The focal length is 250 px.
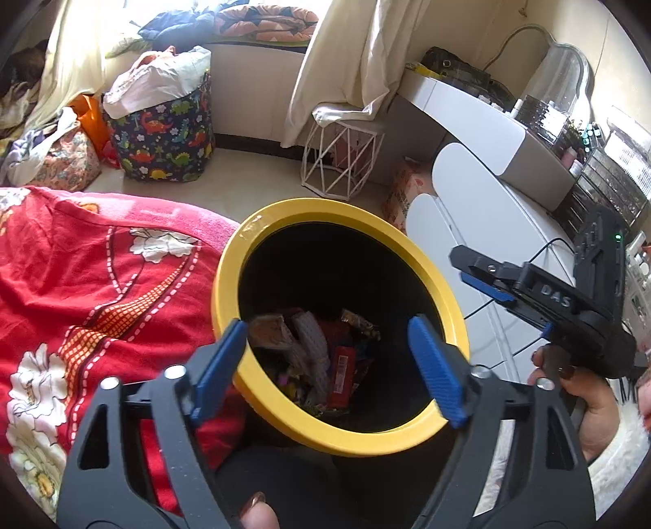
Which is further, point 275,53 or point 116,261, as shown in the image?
point 275,53

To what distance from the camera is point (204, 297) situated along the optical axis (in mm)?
223

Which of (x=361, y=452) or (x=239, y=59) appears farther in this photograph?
(x=239, y=59)

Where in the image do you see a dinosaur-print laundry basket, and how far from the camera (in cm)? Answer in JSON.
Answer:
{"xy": [167, 126], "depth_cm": 76.2}

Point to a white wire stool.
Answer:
[346,163]

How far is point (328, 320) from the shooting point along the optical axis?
38.8cm

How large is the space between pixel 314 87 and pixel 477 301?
1.068 metres

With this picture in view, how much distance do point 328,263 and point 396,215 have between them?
0.878 metres

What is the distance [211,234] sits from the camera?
11.40 inches

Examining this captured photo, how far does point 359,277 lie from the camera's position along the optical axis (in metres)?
0.347

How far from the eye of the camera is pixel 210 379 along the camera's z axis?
0.073m

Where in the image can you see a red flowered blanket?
(81, 285)

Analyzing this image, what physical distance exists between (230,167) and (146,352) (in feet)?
4.064

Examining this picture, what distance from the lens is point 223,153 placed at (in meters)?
1.261

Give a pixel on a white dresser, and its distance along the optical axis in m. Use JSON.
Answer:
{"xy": [488, 228], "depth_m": 0.462}

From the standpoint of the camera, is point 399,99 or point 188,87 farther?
point 399,99

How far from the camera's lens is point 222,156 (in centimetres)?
124.2

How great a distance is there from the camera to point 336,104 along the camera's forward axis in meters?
1.010

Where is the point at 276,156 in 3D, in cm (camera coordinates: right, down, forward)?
(-29.0, -60.6, 137.8)

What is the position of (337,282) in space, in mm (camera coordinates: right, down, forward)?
(18, 33, 354)

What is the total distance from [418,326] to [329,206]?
212 mm
